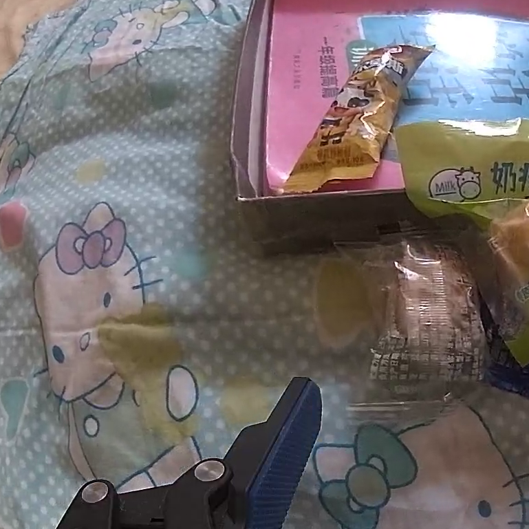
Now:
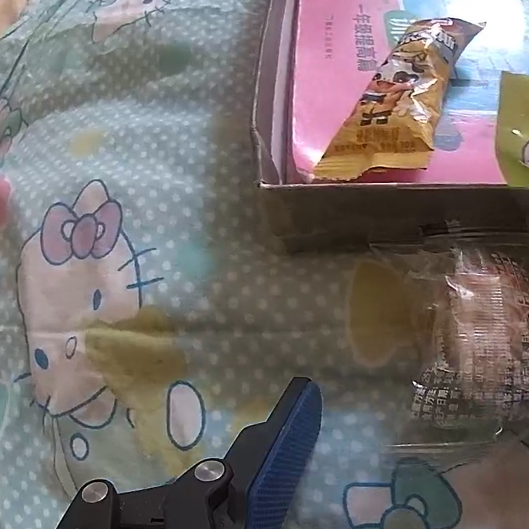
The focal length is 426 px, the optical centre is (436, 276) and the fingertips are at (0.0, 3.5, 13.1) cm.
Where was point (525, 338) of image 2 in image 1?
[464, 309]
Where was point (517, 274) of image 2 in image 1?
[456, 259]
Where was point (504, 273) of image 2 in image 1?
[444, 259]
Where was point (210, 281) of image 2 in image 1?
[201, 280]
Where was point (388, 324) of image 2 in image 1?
[350, 309]
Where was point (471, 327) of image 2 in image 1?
[417, 301]
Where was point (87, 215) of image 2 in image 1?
[95, 232]
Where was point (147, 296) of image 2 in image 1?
[149, 295]
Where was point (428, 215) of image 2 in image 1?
[381, 217]
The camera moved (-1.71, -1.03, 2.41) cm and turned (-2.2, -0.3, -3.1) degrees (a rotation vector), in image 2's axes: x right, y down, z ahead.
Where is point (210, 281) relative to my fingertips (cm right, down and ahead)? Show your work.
Match in image 1: (201, 280)
Lens distortion: large, but it has little effect on this depth
With the camera's turn undone = (201, 280) rotated by (2.2, 0.3, 3.1) degrees = (204, 251)
Disparity in y = 251 - 281 = -30 px
Pixels from centre = 251 - 276 = -25 px
Depth = (focal length * move down - pixels from centre * move ahead) / disparity = (426 * (-1.03) - (-25) * 2.41) / (-30) = (-438.78 - (-60.25)) / (-30) = -378.53 / (-30) = 12.6 cm
Right of the camera ≈ -7.4 cm
Down from the camera ≈ 0.1 cm
From the fingertips = (right, down, depth) - fingertips = (-7.4, 0.1, 12.6) - (0.0, 3.5, 13.1) = (-7.4, -3.4, -0.5) cm
Would the fingertips close on that exact spot? no
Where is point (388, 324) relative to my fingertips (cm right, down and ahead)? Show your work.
Match in image 1: (350, 309)
Lens distortion: small
With the camera's turn undone = (350, 309) rotated by (2.2, 0.3, 3.1) degrees = (351, 288)
Disparity in x = 351 - 388 = -37 px
Pixels from centre = 351 - 436 = -85 px
Depth = (focal length * move right - pixels from centre * move ahead) / disparity = (426 * (-1.71) - (-85) * 2.41) / (-37) = (-728.46 - (-204.85)) / (-37) = -523.61 / (-37) = 14.2 cm
Right of the camera = (x - centre x) * depth / focal length = (388 - 436) * 14.2 / 426 = -1.6 cm
Down from the camera = (y - centre y) * depth / focal length = (324 - 276) * 14.2 / 426 = 1.6 cm
From the fingertips = (right, down, depth) - fingertips = (-1.6, 1.6, 14.2) - (0.0, 3.5, 13.1) = (-1.6, -1.9, 1.1) cm
Would the fingertips close on that exact spot? no
